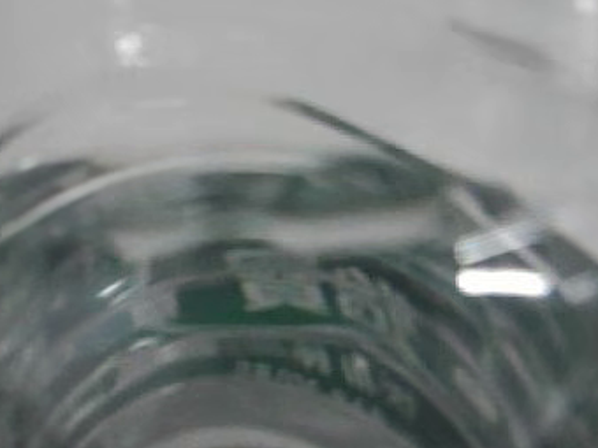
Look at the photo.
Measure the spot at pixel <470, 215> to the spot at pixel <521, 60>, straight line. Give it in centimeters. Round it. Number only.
15
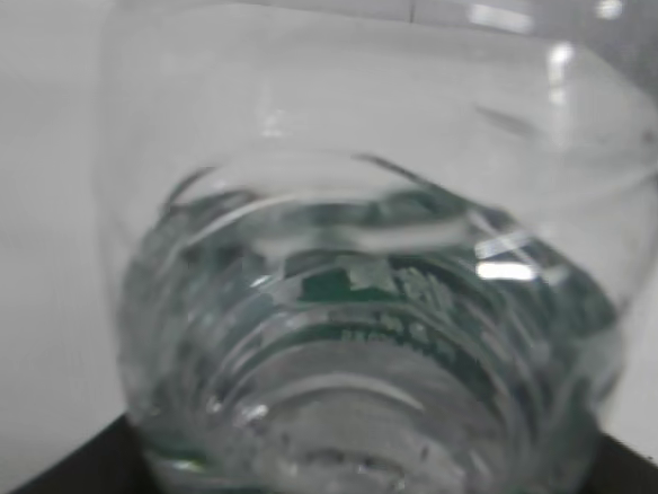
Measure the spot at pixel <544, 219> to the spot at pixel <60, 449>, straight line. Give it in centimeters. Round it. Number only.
24
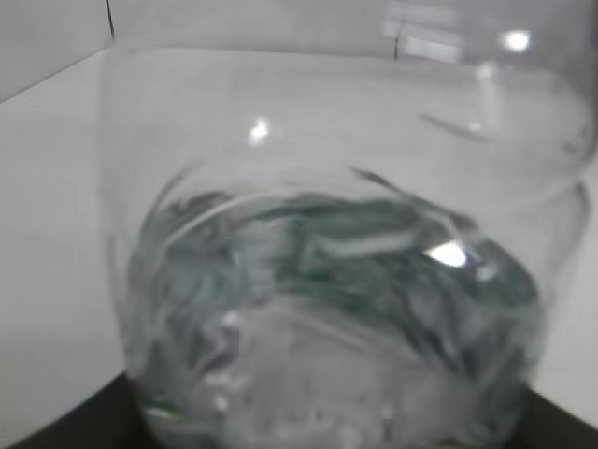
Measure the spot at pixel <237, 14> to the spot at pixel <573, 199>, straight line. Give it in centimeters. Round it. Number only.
49
